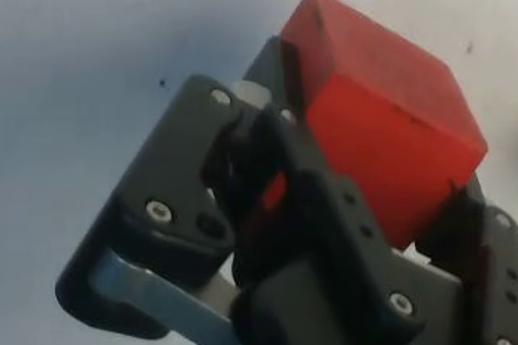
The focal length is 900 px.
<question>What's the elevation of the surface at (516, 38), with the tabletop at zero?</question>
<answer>It's 0.0 centimeters up.</answer>
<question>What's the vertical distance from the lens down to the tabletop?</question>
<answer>It's 29.5 centimeters up.</answer>
